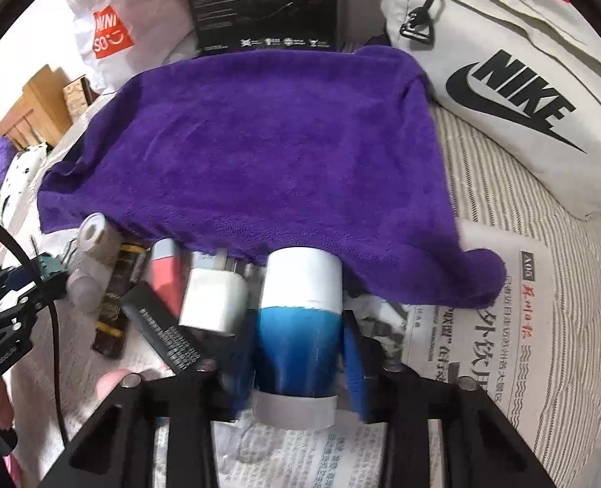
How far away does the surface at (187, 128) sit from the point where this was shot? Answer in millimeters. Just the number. 200
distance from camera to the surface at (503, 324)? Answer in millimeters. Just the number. 111
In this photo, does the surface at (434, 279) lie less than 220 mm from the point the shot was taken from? yes
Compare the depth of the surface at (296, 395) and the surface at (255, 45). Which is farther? surface at (255, 45)
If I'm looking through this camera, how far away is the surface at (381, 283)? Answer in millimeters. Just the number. 115
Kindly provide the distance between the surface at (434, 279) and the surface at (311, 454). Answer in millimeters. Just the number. 102
